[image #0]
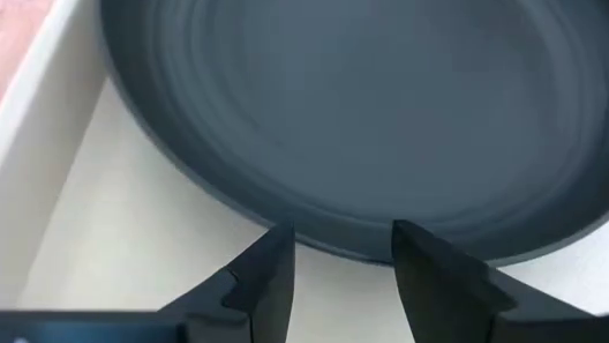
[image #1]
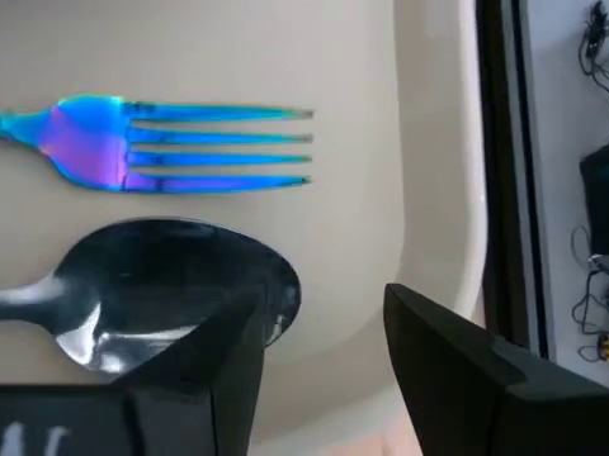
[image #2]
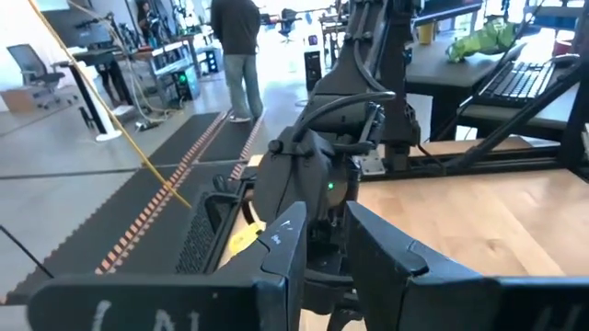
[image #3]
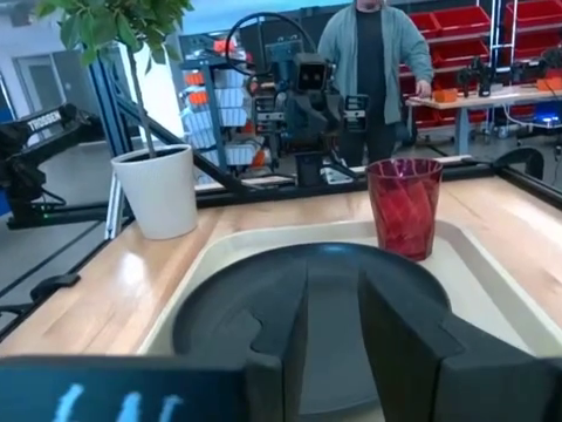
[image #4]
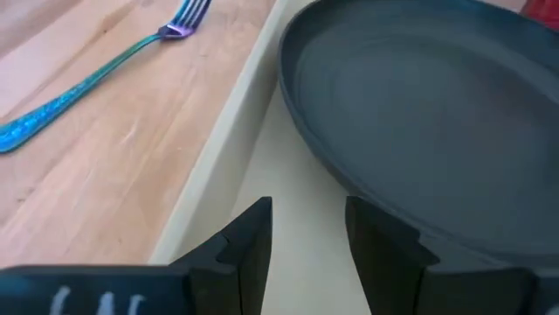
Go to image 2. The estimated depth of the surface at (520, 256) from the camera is 465 mm.
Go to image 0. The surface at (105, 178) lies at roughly 153 mm from the camera.
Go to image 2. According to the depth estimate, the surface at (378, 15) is 345 mm from the camera.
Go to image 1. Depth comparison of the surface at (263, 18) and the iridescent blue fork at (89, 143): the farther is the surface at (263, 18).
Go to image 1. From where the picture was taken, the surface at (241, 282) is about 119 mm away.
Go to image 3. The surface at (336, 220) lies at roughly 609 mm from the camera.
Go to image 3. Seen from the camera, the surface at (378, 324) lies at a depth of 84 mm.
